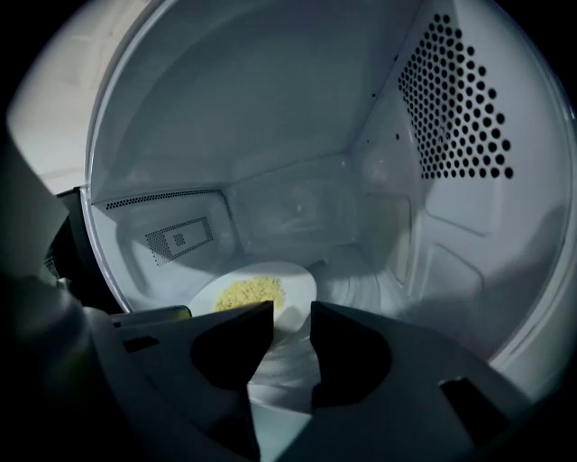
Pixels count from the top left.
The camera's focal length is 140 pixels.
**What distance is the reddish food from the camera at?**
No reddish food in view, so I can't say.

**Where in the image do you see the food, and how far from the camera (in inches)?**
(249, 293), 6.0 inches

